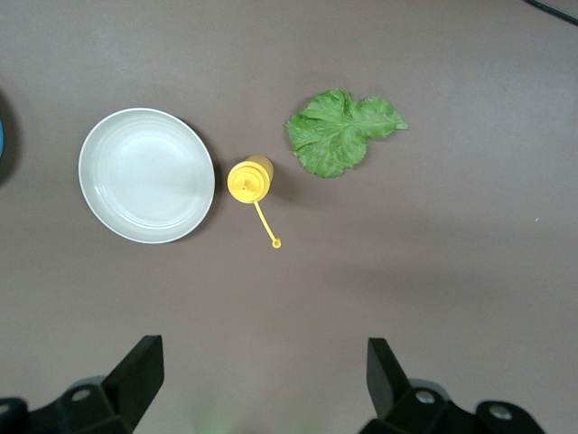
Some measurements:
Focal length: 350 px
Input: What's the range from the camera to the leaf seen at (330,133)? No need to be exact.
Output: 20 in
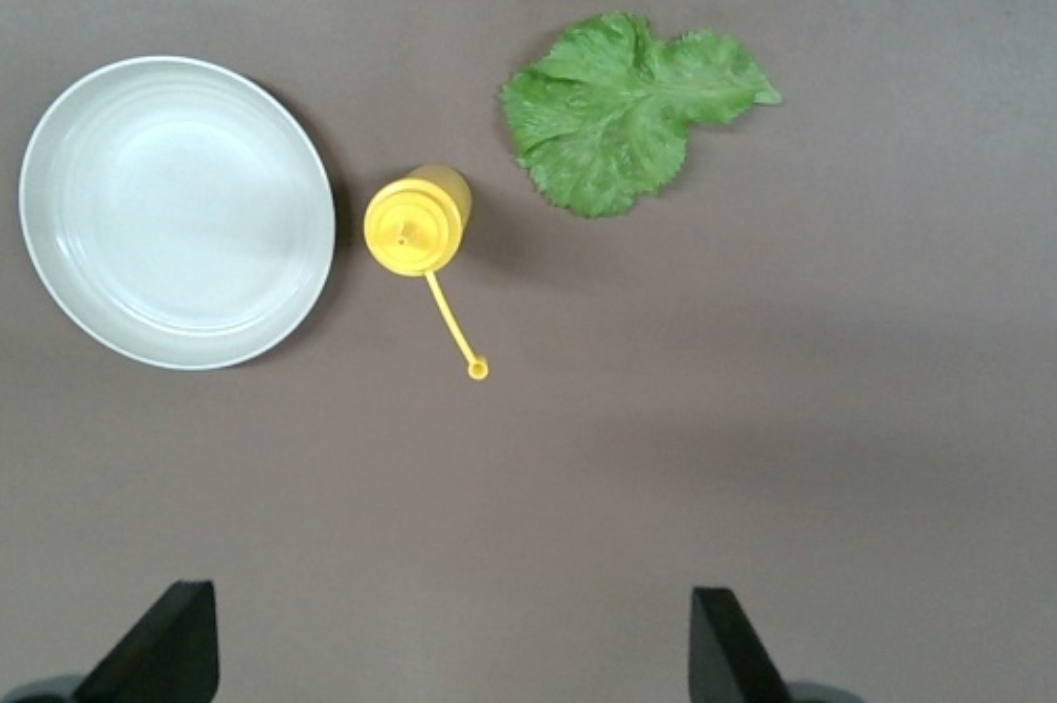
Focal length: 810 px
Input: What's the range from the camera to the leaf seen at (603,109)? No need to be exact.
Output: 20 in
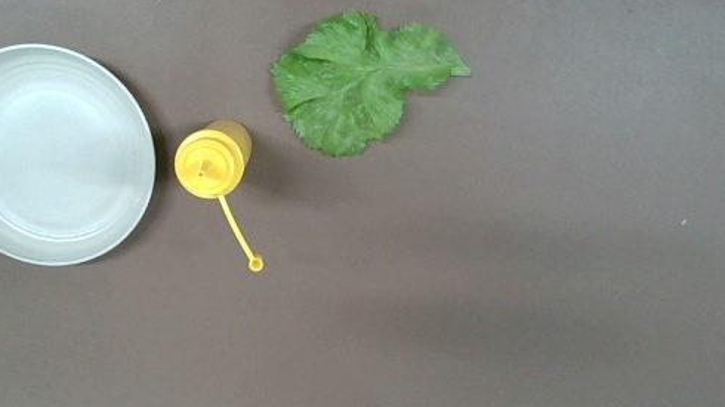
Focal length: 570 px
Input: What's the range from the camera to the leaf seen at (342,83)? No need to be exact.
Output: 20 in
